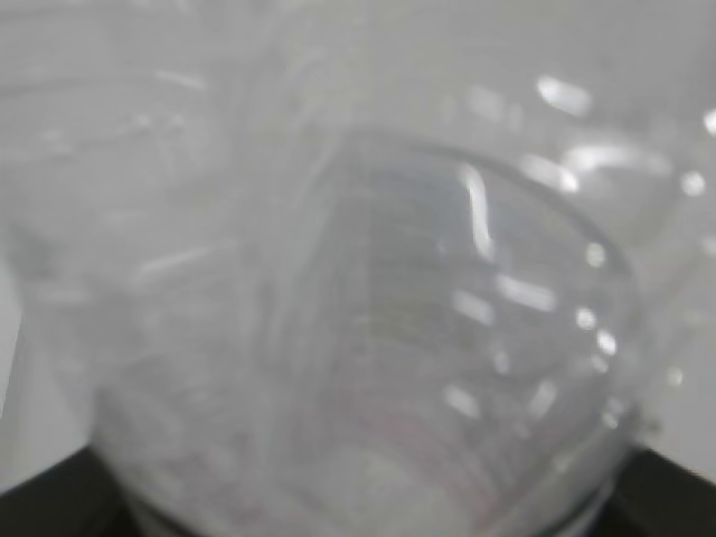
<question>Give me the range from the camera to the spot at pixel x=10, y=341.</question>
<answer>approximately 371 millimetres</answer>
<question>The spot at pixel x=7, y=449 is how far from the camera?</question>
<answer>approximately 362 millimetres</answer>
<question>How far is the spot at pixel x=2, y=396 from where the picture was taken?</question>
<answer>approximately 371 millimetres</answer>
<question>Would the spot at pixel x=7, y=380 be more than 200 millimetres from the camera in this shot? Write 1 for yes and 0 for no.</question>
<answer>1</answer>
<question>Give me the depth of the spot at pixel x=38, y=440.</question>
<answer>approximately 364 millimetres</answer>
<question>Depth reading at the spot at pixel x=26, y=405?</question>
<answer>approximately 370 millimetres</answer>
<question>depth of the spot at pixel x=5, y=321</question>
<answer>approximately 362 millimetres</answer>
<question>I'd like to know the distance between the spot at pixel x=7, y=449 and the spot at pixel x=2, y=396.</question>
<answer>approximately 34 millimetres</answer>
